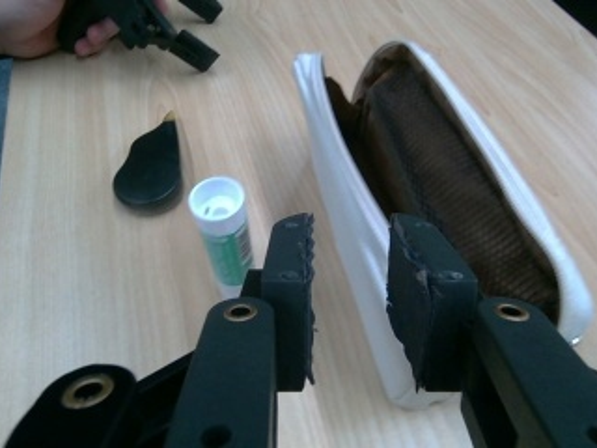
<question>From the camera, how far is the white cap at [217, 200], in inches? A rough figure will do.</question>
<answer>Roughly 8 in from the viewpoint.</answer>
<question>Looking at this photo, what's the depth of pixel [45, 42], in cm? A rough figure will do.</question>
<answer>The depth is 38 cm.</answer>
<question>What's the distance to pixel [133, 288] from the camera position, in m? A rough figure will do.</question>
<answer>Roughly 0.27 m from the viewpoint.</answer>
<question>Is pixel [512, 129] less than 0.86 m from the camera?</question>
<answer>yes</answer>
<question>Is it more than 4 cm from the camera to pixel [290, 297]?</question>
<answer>yes</answer>
